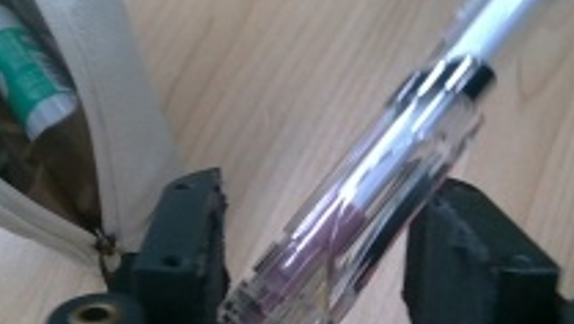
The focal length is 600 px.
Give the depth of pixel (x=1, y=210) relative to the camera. 14.1 centimetres
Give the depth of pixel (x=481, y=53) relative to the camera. 8.8 centimetres
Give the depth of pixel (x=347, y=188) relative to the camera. 8.8 centimetres
